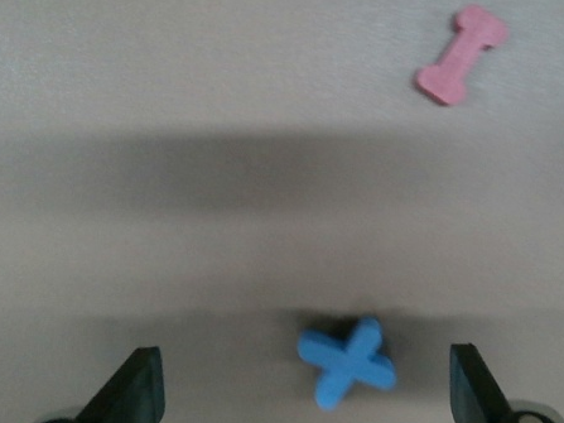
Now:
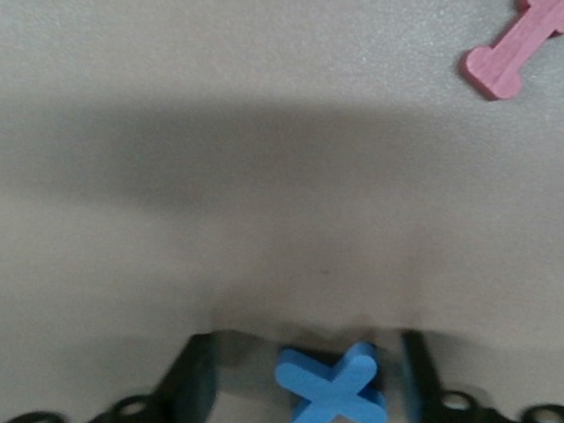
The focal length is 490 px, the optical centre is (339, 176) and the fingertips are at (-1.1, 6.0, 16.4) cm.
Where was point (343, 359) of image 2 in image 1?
[352, 332]
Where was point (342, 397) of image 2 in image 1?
[355, 364]
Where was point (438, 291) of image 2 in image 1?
[424, 267]
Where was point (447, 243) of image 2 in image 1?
[426, 227]
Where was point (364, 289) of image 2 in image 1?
[362, 273]
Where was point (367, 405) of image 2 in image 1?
[377, 369]
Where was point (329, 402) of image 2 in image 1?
[345, 369]
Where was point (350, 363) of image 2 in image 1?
[358, 335]
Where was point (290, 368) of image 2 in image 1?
[308, 344]
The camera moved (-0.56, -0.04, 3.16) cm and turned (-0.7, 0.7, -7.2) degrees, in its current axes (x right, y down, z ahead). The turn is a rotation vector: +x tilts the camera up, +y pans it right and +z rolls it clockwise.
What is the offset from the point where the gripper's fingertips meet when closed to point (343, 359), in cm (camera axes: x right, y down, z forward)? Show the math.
Same point in image 1: (352, 332)
Lens distortion: small
With the camera's turn undone = (352, 332) rotated by (0.7, -0.7, 7.2) degrees = (327, 325)
Shift in y = 325 - 359 = -34 px
Pixels from centre = 325 - 176 = 149 px
Depth = (focal length * move down - pixels from centre * move ahead) / shift = (490 * (-0.04) - 149 * 3.16) / (-34) = (-19.6 - 470.84) / (-34) = -490.44 / (-34) = 14.4 cm
Right of the camera = (x - centre x) * depth / focal length = (343 - 339) * 14.4 / 490 = 0.1 cm
Down from the camera = (y - centre y) * depth / focal length = (359 - 176) * 14.4 / 490 = 5.4 cm
Offset = (right, down, depth) - fingertips = (0.1, 5.4, 14.4) - (-1.1, 6.0, 16.4) = (1.2, -0.6, -2.0) cm
If I closed now, would that point be between the fingertips? yes
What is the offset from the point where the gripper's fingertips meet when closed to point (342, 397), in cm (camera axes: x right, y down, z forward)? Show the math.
Same point in image 1: (355, 364)
Lens distortion: small
With the camera's turn undone = (355, 364) rotated by (0.7, -0.7, 7.2) degrees = (326, 357)
Shift in y = 357 - 397 = -40 px
Pixels from centre = 357 - 176 = 181 px
Depth = (focal length * move down - pixels from centre * move ahead) / shift = (490 * (-0.04) - 181 * 3.16) / (-40) = (-19.6 - 571.96) / (-40) = -591.56 / (-40) = 14.8 cm
Right of the camera = (x - centre x) * depth / focal length = (342 - 339) * 14.8 / 490 = 0.1 cm
Down from the camera = (y - centre y) * depth / focal length = (397 - 176) * 14.8 / 490 = 6.7 cm
Offset = (right, down, depth) - fingertips = (0.1, 6.7, 14.8) - (-1.1, 6.0, 16.4) = (1.2, 0.7, -1.6) cm
If I closed now, would that point be between the fingertips? yes
